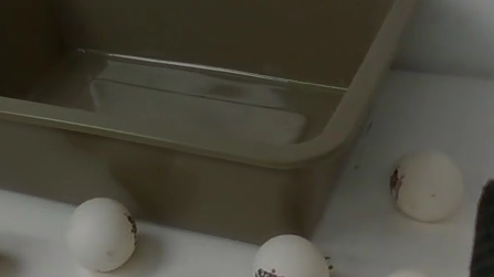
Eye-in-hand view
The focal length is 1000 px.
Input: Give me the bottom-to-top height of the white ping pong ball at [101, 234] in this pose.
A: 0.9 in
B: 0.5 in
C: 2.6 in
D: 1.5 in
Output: D
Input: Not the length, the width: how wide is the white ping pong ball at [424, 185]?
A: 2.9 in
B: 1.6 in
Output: B
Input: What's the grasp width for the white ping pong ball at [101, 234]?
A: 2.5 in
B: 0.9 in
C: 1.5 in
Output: C
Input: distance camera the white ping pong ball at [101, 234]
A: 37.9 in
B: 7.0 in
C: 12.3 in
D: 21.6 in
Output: D
